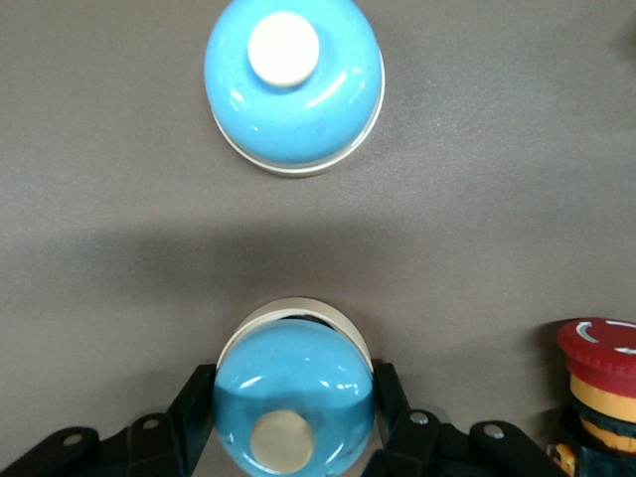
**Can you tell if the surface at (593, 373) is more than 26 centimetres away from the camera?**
No

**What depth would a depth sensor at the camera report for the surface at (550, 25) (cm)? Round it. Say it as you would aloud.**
Fourteen centimetres

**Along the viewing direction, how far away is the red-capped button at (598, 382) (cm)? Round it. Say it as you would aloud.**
Thirteen centimetres

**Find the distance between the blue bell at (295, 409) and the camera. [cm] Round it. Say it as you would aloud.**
Twelve centimetres

